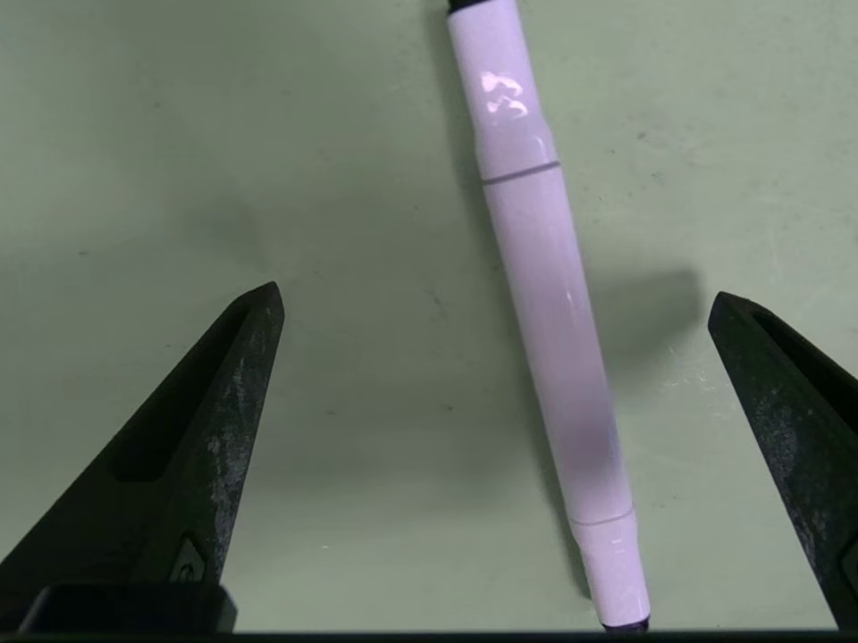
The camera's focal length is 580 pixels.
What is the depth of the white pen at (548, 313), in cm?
11.6
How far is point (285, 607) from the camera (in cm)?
15.3
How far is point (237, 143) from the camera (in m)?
0.12
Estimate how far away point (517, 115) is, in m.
0.11
